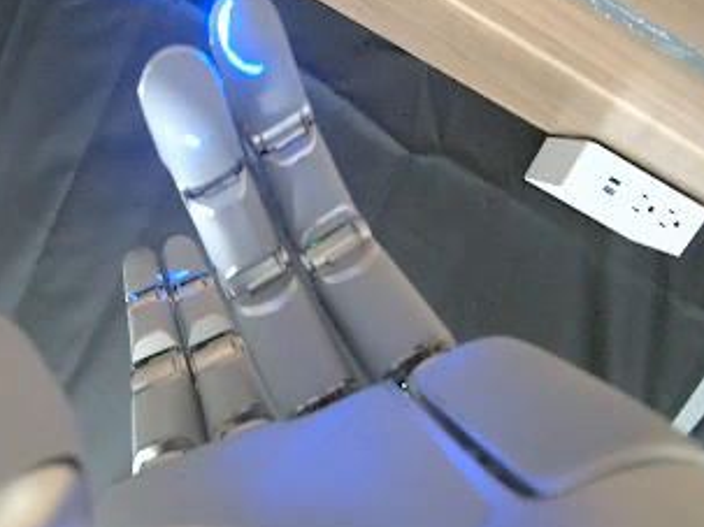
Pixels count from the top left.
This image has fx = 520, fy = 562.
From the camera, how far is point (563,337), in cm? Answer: 63.1 cm
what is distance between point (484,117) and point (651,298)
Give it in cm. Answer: 25.1 cm
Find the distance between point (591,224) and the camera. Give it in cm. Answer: 61.8 cm
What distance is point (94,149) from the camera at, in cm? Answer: 47.5 cm
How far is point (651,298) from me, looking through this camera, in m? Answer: 0.630 m
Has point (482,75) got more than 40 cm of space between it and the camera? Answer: yes
